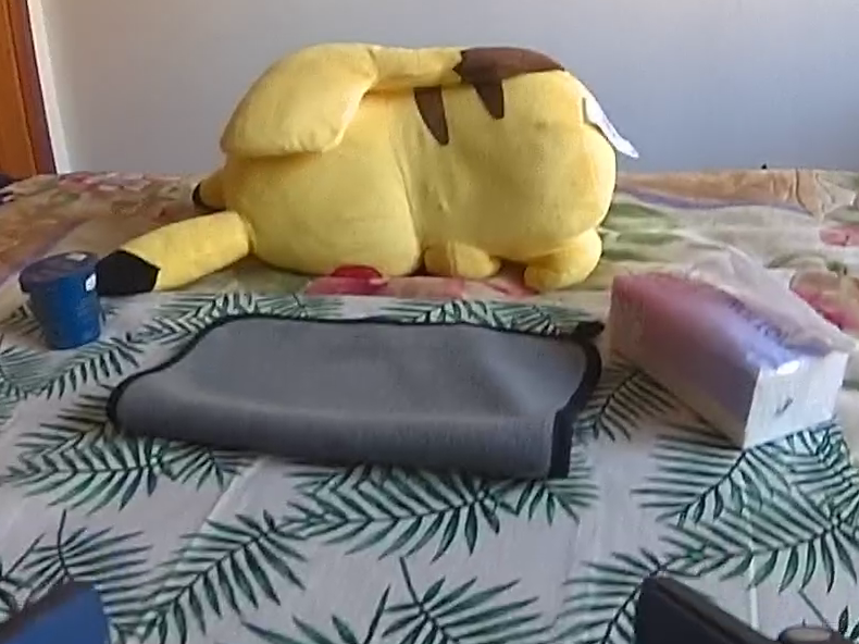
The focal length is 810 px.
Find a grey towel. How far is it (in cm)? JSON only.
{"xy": [324, 393], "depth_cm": 50.4}
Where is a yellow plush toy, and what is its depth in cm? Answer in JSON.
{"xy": [451, 162], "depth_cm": 69.7}
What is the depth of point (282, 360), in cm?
55.4
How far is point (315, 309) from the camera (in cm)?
64.5
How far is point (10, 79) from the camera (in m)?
1.721
